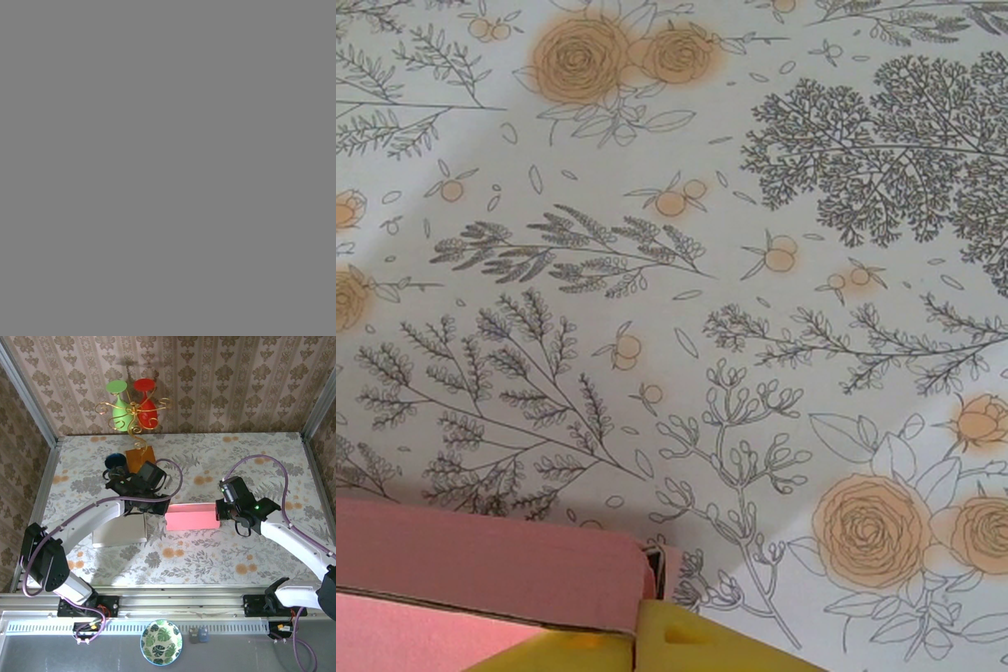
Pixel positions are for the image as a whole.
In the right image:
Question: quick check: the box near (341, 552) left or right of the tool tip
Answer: Left

